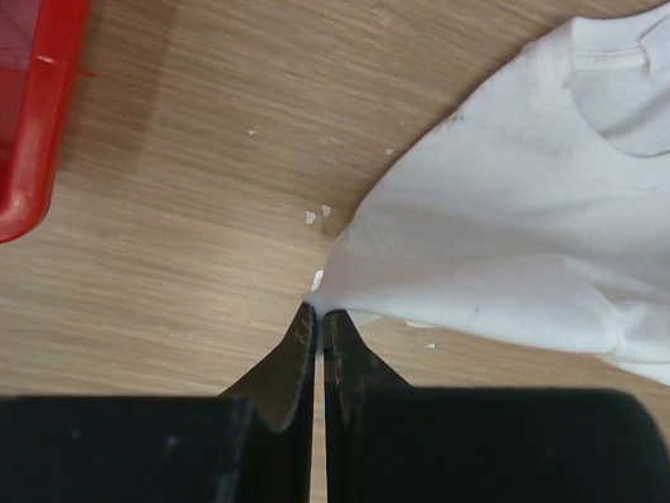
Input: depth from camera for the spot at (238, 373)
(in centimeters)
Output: 31.5
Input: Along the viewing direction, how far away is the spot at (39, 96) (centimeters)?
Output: 18.3
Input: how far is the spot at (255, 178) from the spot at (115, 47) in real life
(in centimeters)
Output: 9.7
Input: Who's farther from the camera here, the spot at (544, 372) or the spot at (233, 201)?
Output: spot at (544, 372)
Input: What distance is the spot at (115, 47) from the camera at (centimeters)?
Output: 25.3
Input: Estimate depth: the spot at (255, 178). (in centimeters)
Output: 28.5
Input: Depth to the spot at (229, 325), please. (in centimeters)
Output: 30.5
